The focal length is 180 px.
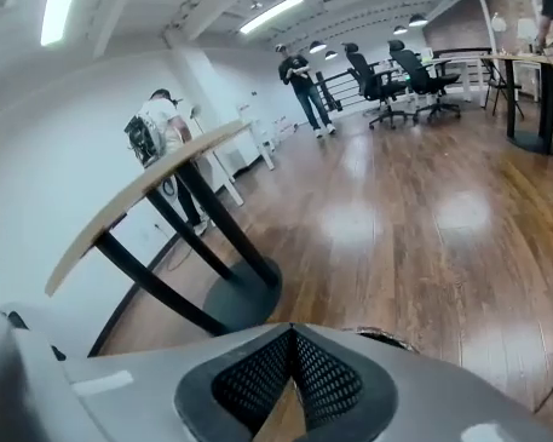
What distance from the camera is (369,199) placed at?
3.508 ft

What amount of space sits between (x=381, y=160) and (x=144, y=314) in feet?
8.08

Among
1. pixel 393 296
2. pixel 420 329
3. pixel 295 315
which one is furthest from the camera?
pixel 295 315

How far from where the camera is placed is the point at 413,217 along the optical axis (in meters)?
0.79

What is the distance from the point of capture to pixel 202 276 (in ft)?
4.37

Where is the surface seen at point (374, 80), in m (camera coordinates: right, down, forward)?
(1.163, -1.811, 1.803)

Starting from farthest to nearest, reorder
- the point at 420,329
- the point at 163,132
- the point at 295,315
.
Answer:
the point at 163,132 > the point at 295,315 > the point at 420,329

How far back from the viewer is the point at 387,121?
7.205 feet

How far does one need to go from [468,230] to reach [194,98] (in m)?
3.61

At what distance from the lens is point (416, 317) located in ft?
1.49

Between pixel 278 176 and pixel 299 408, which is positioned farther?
pixel 278 176

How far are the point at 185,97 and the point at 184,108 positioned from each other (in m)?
0.22

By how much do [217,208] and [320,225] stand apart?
2.135 feet

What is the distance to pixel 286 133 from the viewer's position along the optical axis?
14.715 ft

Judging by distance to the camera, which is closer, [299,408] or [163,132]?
[299,408]

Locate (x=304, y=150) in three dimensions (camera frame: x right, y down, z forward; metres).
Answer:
(0.407, -1.076, 2.678)

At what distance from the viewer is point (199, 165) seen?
2648 millimetres

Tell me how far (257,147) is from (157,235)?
2.35m

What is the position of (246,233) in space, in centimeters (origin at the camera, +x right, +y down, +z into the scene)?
(-25.1, 9.8, 149.7)

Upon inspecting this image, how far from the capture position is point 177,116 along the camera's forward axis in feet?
4.89

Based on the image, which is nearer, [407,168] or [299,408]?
[299,408]

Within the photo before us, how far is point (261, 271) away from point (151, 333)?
1.04 metres

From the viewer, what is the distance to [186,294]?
124.8 centimetres
